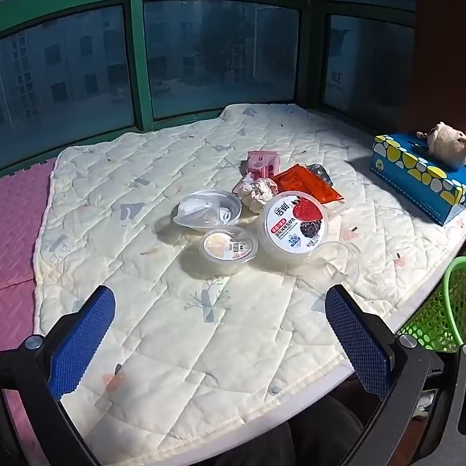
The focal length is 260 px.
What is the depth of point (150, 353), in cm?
23.2
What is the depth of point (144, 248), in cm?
35.2
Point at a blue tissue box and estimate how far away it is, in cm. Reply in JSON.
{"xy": [425, 177], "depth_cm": 35.8}
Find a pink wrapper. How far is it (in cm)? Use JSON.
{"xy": [263, 162], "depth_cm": 48.6}
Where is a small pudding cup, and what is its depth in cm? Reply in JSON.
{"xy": [228, 251], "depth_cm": 30.1}
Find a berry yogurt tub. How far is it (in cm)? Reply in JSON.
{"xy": [292, 229], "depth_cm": 30.7}
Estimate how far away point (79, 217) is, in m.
0.40
